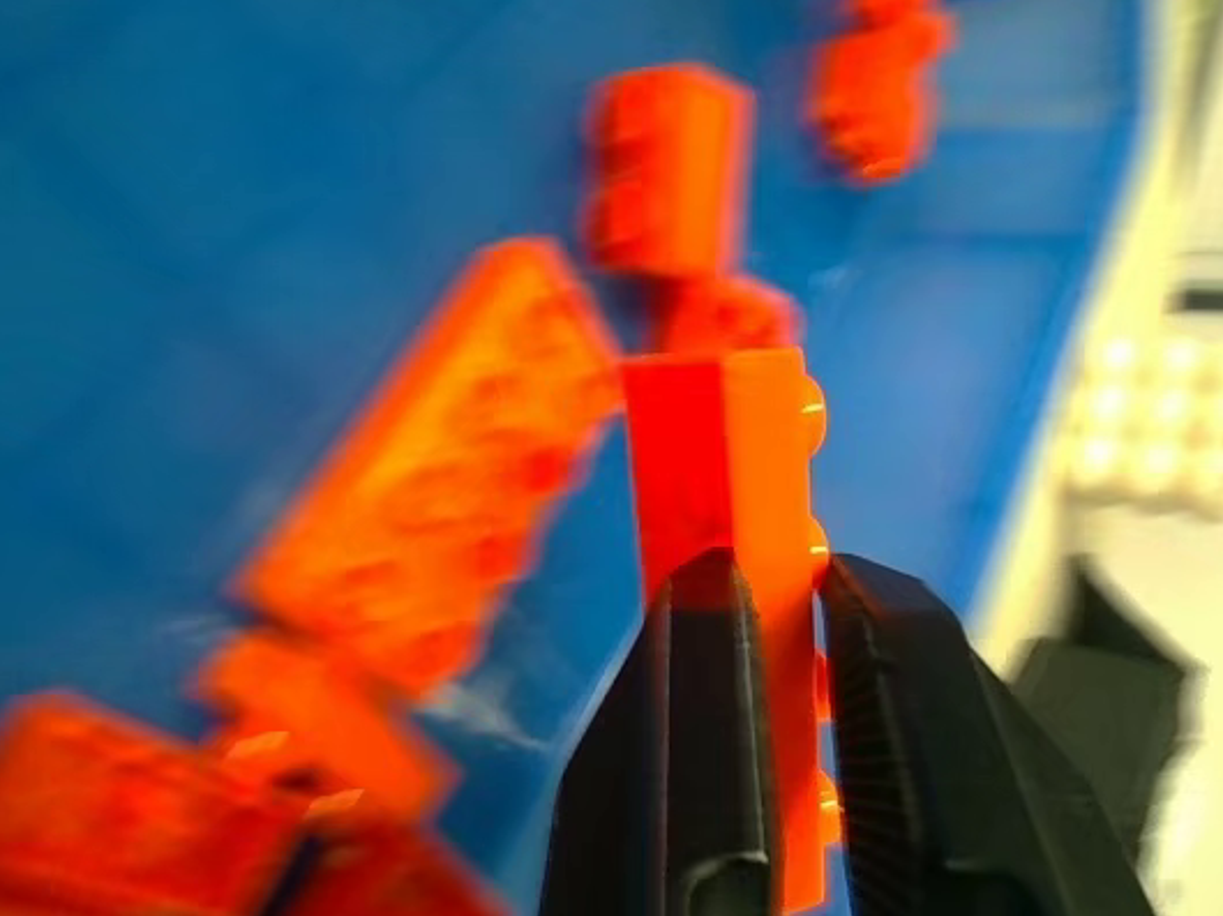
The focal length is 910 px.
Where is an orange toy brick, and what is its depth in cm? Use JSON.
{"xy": [393, 557], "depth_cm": 11.6}
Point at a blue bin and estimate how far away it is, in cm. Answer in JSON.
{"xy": [79, 411], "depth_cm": 9.3}
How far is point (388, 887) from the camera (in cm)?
11.8
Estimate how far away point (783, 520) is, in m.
0.099
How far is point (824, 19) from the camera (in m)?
0.204
